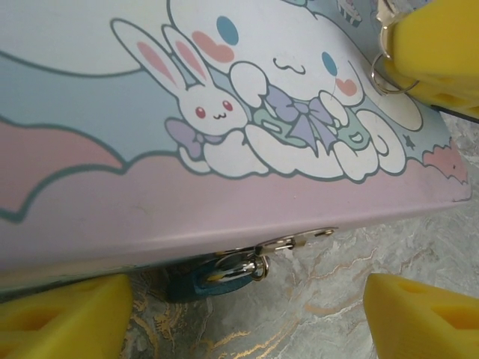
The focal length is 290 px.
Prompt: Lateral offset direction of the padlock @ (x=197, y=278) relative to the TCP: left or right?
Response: left

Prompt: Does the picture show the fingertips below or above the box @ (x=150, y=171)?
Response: below

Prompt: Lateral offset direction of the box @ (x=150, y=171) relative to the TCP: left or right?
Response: left

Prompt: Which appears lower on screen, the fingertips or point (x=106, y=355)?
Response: point (x=106, y=355)

